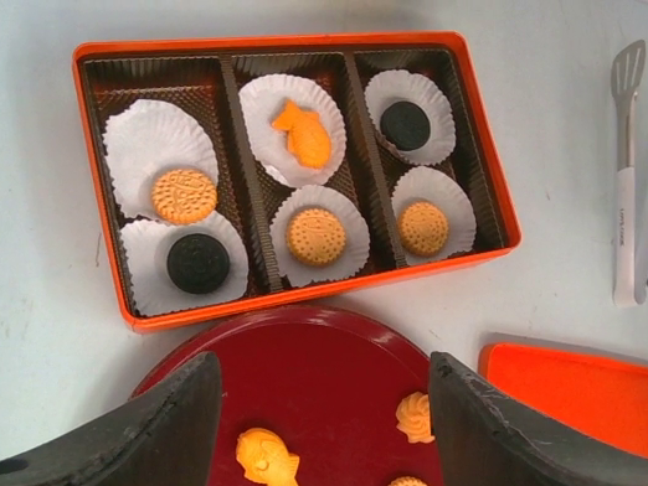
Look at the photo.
**Which of the orange box at pixel (322, 285) or the tan cookie at pixel (184, 195) would throw a shadow covering more area if both stood equally far from a single light?**
the orange box

**Which vertical rule-of-thirds line is the tan cookie at pixel (184, 195) farther from: left or right?**
right

**If someone looked at this image through the back of the sheet, on which side of the fish cookie at pixel (303, 133) would they see the dark cookie at pixel (199, 263), right or left?**
right

**Loading items starting from the right side of the image, is the fish cookie at pixel (303, 133) loaded before or after the tan cookie at pixel (184, 195)?**
before

**In standard image coordinates, is the x value of the dark cookie at pixel (199, 263) greater than half the image width?**
no

